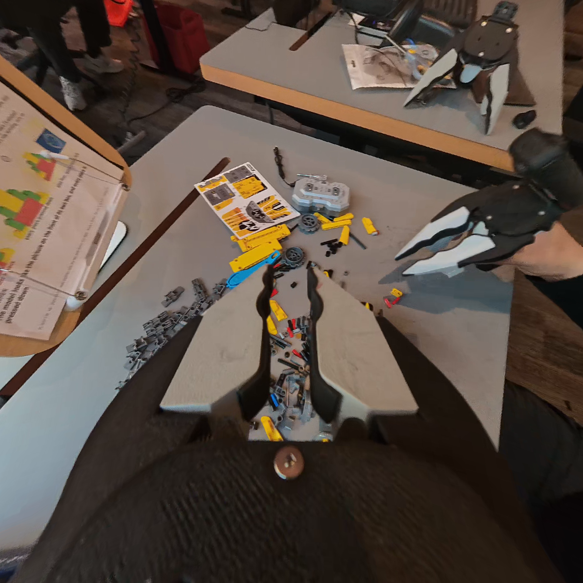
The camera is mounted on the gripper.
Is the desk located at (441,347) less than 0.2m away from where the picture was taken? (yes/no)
no

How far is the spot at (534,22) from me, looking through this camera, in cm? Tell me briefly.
The distance from the camera to the spot at (534,22) is 67.5cm.

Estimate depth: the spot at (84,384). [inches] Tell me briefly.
The spot at (84,384) appears at a camera distance of 12.8in.

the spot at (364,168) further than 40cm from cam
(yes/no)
yes

